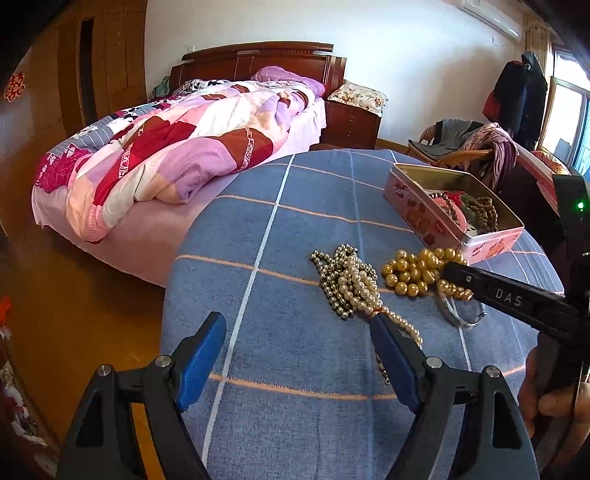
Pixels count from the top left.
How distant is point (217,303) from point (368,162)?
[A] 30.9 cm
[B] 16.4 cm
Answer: A
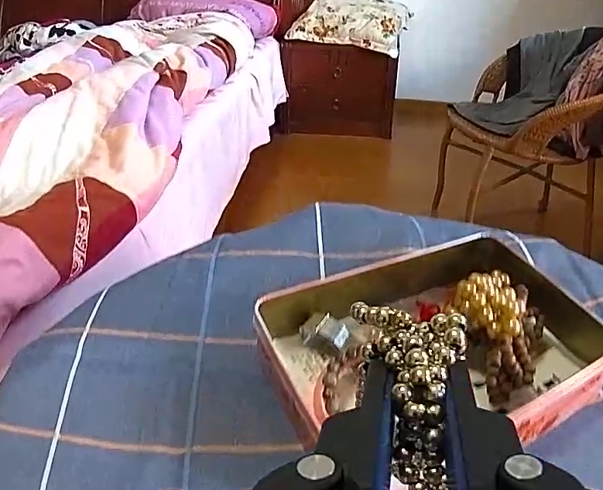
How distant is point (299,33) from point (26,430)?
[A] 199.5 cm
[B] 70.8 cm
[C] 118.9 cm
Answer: A
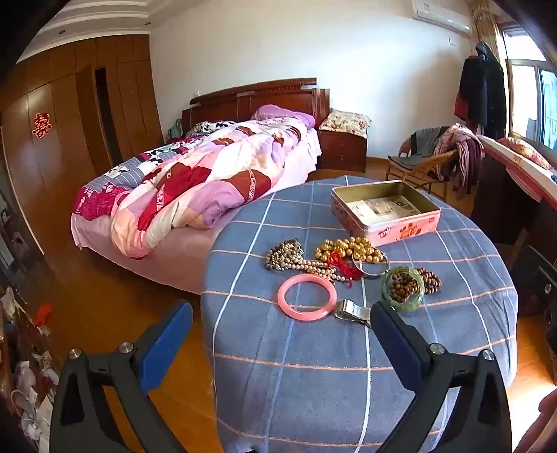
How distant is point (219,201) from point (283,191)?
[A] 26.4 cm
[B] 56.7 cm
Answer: A
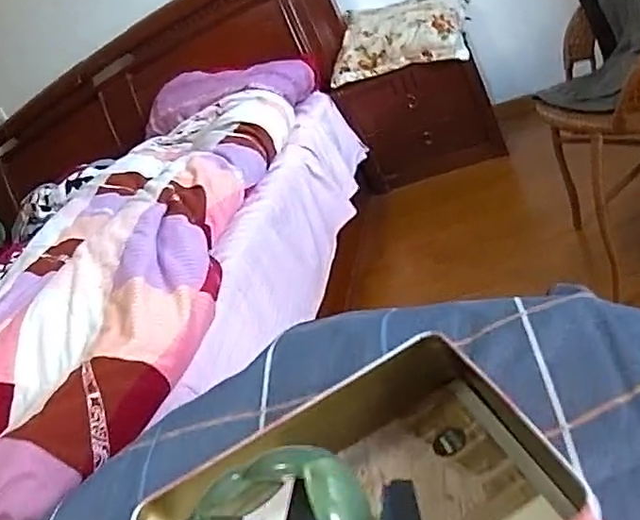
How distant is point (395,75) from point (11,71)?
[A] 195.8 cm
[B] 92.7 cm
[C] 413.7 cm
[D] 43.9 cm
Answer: A
